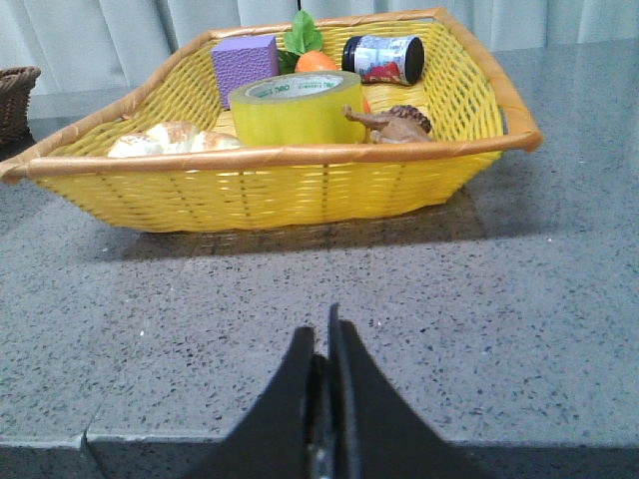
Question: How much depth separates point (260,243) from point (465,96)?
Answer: 5.7 cm

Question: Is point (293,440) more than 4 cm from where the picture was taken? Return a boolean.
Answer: true

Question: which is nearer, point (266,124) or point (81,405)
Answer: point (81,405)

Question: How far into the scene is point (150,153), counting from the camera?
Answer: 31.6 cm

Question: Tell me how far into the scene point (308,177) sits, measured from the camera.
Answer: 26.8 cm

